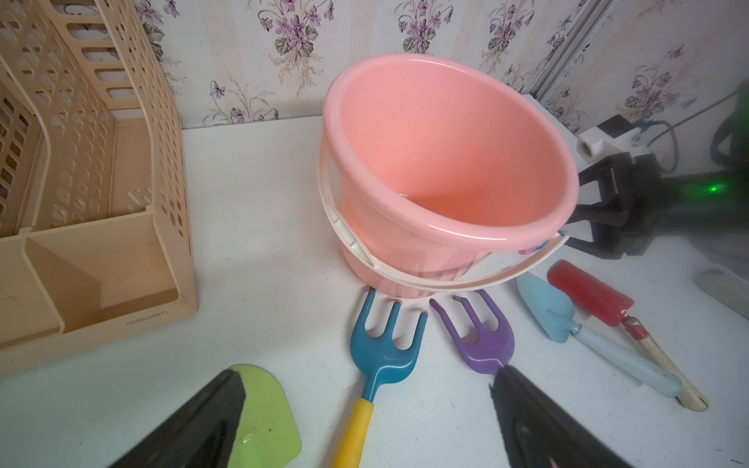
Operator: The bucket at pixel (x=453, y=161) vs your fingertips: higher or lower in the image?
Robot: higher
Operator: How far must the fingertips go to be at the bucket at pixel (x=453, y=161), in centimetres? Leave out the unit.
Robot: 29.1
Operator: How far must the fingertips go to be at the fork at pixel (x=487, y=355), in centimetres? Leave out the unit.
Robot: 24.8
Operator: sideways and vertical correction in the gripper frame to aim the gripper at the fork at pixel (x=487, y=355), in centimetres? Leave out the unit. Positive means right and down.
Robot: (13.1, 15.8)
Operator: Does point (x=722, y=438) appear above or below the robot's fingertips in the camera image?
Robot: below
